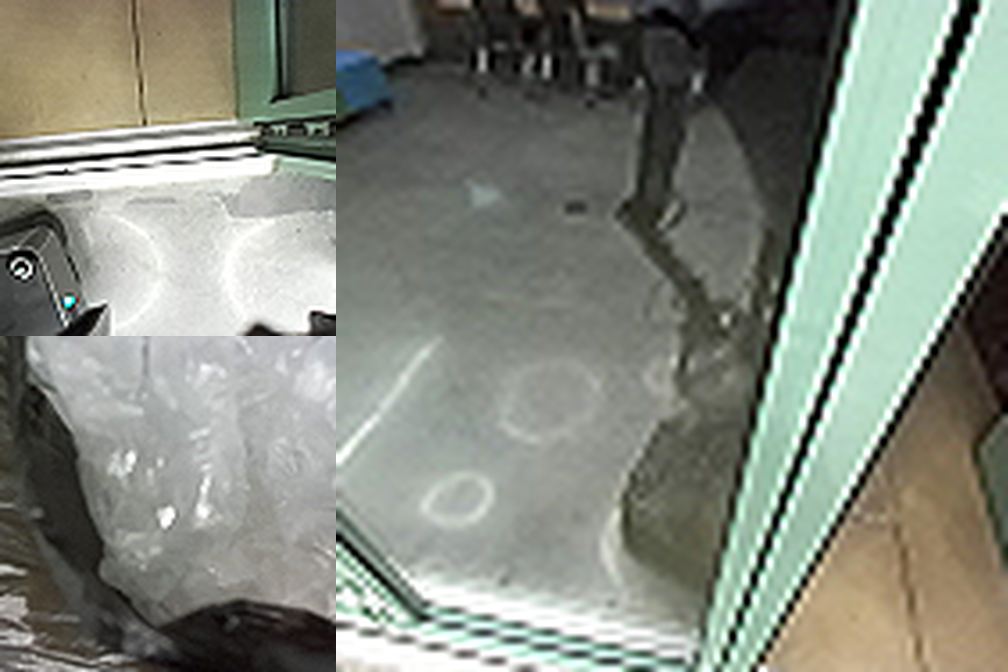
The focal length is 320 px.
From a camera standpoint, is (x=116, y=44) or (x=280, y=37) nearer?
(x=280, y=37)

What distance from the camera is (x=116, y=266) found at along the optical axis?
115.3 cm

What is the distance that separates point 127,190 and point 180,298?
1.423ft

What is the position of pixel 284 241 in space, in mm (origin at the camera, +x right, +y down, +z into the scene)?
(418, 264, 1166)

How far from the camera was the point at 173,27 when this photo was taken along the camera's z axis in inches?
40.63

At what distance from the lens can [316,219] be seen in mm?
1165

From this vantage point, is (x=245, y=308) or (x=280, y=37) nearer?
(x=280, y=37)

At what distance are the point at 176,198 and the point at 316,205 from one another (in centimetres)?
50.1

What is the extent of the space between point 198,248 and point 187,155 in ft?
1.119

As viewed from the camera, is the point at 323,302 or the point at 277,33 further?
the point at 323,302

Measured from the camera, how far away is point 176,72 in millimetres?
1049

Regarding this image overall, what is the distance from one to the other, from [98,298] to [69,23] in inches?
36.52

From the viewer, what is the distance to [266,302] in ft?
3.874

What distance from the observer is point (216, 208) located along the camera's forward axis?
3.779ft

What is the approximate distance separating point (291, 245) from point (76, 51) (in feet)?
3.227

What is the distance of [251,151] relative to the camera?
1.095 meters

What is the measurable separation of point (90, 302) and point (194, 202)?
1.640ft

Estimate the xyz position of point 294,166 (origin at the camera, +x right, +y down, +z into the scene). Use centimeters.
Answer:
(36.3, -0.5, 92.9)

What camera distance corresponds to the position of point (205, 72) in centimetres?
105.4

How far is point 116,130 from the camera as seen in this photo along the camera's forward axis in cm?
106.8

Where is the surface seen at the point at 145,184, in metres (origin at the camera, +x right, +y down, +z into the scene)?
(-0.080, 0.055, 1.113)
